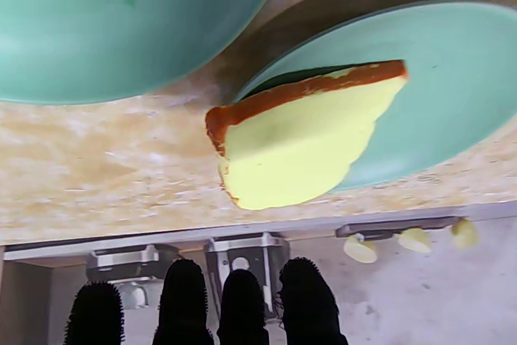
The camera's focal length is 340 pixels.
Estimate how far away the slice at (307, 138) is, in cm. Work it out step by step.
Actual span ≈ 10.2 cm
Endpoints: (218, 166), (380, 116)
Span in the image = sqrt((380 - 218)^2 + (166 - 116)^2) = 170 px
Distance = focal length * actual span / span in the image = 340 * 10.2 / 170 = 20.4 cm
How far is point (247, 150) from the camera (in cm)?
19.3
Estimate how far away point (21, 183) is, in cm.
26.5
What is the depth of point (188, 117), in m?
0.210
